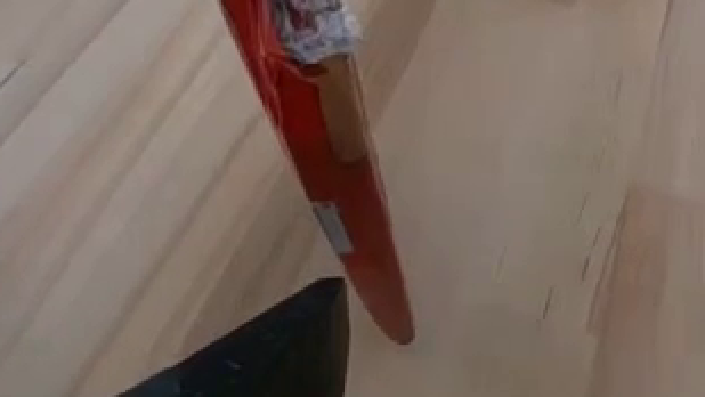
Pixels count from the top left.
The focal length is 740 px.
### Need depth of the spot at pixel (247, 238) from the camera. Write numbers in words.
Two hundred ninety-two millimetres.

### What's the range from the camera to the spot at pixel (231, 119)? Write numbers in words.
Three hundred twenty-nine millimetres.

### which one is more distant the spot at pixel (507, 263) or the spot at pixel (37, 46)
The spot at pixel (37, 46).

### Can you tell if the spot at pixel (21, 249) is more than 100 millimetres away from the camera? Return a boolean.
True

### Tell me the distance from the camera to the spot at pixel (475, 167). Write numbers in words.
Three hundred five millimetres.

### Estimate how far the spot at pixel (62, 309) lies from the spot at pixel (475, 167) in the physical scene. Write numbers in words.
One hundred sixty-two millimetres.

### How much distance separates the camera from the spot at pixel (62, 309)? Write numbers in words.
Two hundred eighty millimetres.

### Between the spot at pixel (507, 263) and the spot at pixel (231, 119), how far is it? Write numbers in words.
One hundred thirty-five millimetres.

